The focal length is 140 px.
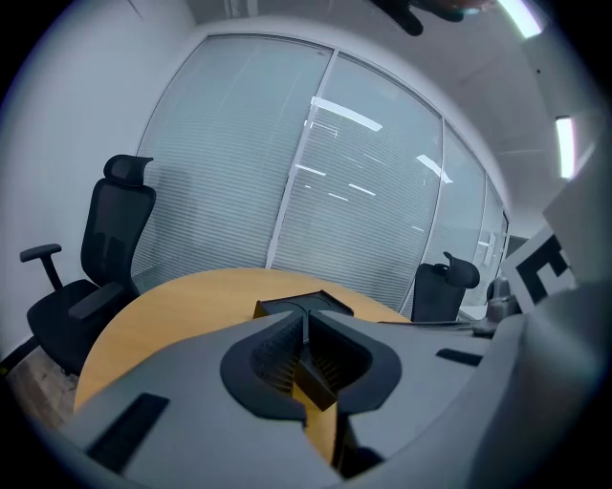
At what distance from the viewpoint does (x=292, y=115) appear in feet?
2.086

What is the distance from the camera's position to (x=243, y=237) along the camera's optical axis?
28.26 inches

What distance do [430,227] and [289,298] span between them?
1.131 metres

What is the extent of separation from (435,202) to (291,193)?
41.84 inches

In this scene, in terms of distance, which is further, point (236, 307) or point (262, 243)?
point (262, 243)

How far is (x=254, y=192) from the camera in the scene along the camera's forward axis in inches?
27.10

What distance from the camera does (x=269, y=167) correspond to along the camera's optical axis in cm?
67.6

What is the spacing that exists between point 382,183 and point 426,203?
41.8 centimetres

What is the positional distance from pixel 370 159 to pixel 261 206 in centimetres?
67.2

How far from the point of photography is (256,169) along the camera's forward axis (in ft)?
2.197

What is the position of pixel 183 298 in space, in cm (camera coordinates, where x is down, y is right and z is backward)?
(14.9, -31.8, -29.9)

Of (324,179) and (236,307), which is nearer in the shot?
(236,307)

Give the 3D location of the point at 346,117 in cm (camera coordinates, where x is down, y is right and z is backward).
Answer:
(-72.4, 24.7, -66.9)

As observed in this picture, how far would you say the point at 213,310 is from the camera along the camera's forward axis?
30.6 centimetres

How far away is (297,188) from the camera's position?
706 mm

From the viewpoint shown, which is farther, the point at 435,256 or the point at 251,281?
the point at 435,256

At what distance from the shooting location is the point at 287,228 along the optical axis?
2.405ft

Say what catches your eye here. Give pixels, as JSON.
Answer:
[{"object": "box", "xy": [286, 308]}]
